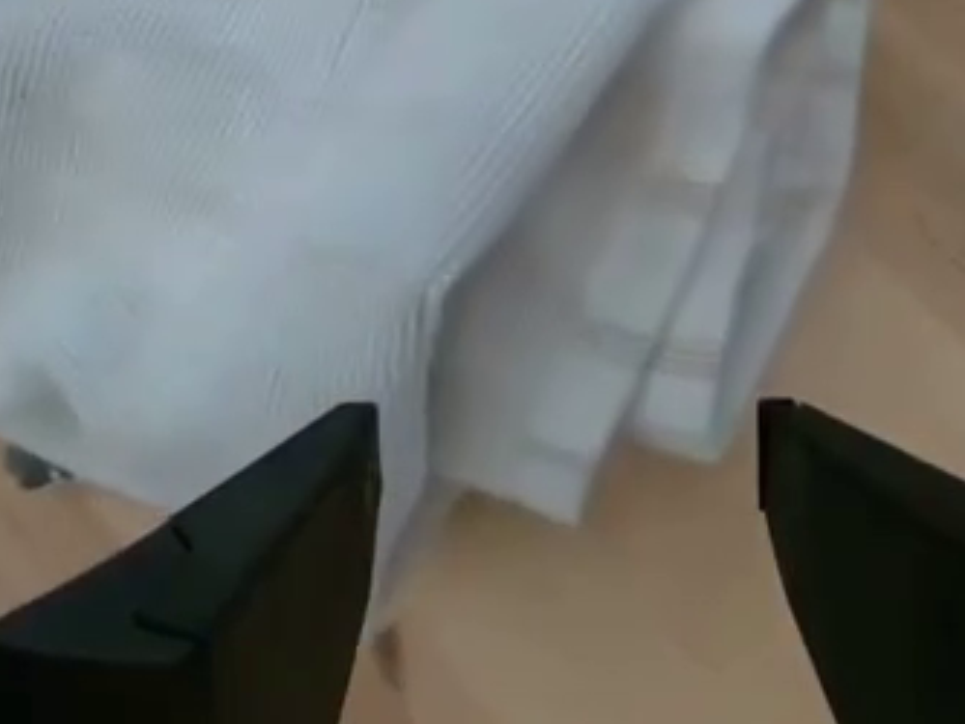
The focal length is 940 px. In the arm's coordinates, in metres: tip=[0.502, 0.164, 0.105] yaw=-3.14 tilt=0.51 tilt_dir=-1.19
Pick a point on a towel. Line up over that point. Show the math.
Towel: at (239, 146)
Where the gripper would land: (621, 425)
Error right in the picture ≈ -0.070 m
Error up in the picture ≈ 0.051 m
Picture right, in the arm's axes = (cos(yaw), sin(yaw)) = (cos(-3.14), sin(-3.14)) = (-1.000, -0.002)
Picture up, in the arm's axes = (-sin(yaw), cos(yaw)) = (0.002, -1.000)
Move = error right * picture right + error up * picture up = -0.070 * (-1.000, -0.002) + 0.051 * (0.002, -1.000) = (0.070, -0.051) m
New position = tip + move = (0.502, 0.164) + (0.070, -0.051) = (0.572, 0.113) m
Distance to move = sqrt(0.070^2 + (-0.051)^2) = 0.087 m
Already lined up (within 0.02 m)? 0.087 >= 0.02, so no
